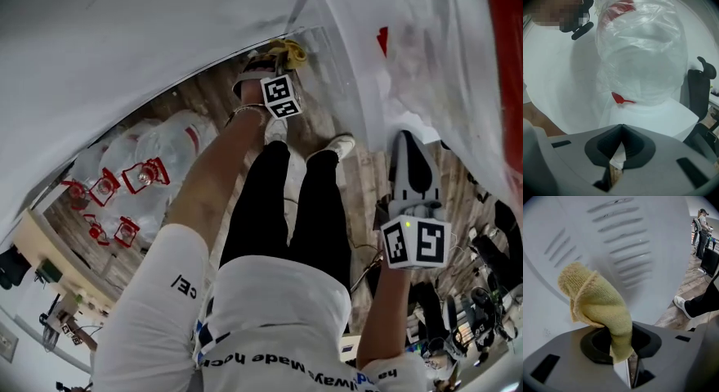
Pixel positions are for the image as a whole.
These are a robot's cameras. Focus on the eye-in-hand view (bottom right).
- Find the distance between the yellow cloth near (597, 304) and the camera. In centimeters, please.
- 6.2 cm.
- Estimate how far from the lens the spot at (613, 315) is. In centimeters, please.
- Estimated at 6.3 cm.
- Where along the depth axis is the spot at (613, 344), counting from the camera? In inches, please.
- Its depth is about 3.1 in.
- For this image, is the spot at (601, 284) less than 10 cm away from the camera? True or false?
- True.
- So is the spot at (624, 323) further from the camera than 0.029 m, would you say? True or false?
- True.
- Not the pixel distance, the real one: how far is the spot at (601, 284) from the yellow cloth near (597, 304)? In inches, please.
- It comes to 0.9 in.
